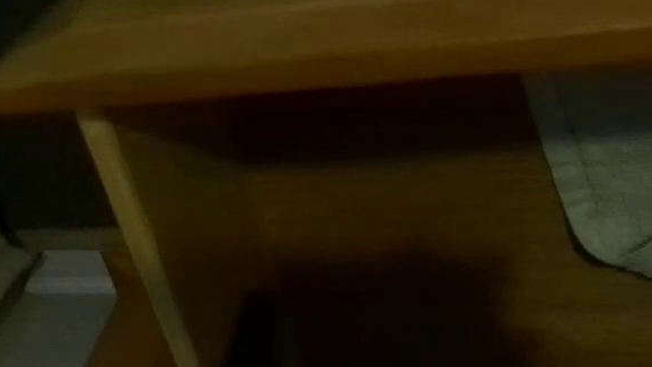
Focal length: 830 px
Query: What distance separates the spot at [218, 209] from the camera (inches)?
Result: 15.4
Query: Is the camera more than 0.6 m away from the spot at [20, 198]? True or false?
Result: true
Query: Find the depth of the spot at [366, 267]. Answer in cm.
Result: 45.6
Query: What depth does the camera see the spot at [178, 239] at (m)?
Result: 0.341
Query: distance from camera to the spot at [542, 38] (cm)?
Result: 23.2
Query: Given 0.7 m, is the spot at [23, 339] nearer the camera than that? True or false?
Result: false
